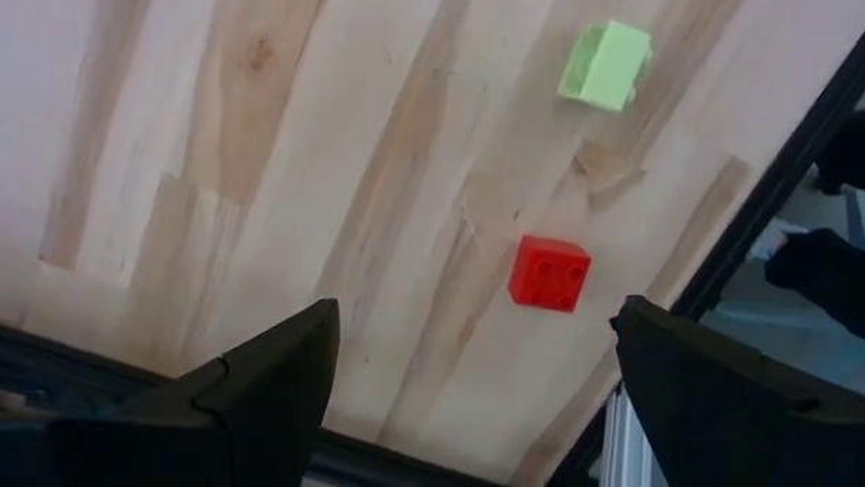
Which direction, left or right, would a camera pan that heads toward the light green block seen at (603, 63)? right
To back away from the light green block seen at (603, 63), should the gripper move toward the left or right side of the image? left
